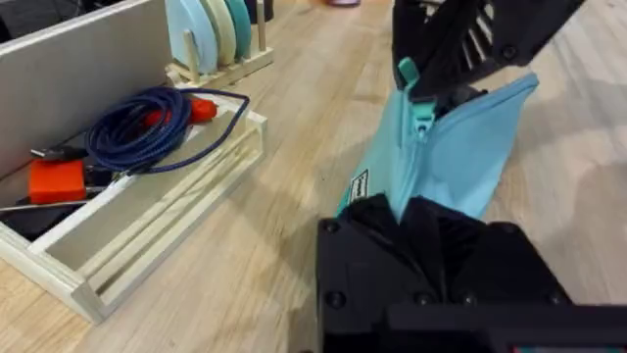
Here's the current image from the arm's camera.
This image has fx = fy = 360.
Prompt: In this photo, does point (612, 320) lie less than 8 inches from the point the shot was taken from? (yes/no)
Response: yes

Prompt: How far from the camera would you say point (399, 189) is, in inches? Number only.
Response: 7.5

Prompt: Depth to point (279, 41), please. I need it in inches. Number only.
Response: 19.3

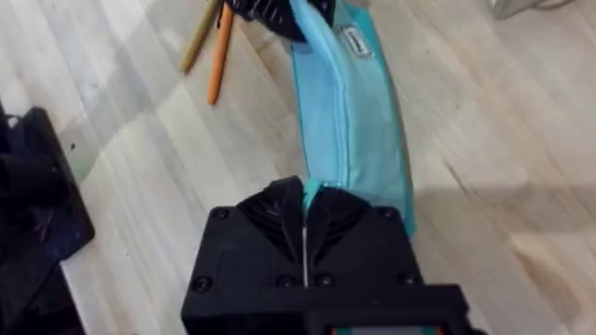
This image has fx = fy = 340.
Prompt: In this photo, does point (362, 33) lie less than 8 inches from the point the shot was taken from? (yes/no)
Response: no

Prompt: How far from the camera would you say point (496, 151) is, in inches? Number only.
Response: 10.9

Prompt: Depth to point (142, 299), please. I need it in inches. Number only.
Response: 15.2

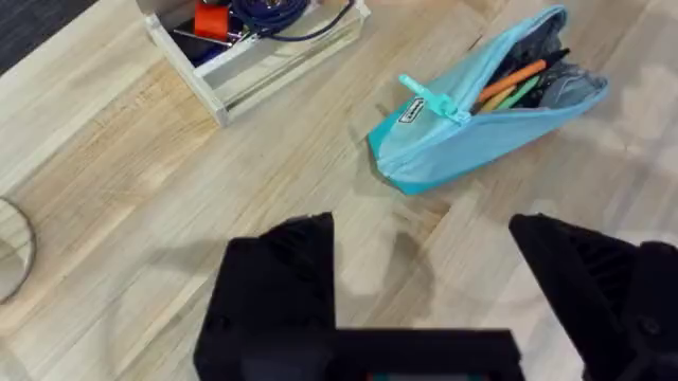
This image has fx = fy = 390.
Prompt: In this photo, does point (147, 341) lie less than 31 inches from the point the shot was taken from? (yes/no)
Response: yes

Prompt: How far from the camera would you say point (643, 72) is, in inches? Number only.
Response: 18.5

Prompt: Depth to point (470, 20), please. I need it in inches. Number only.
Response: 17.6

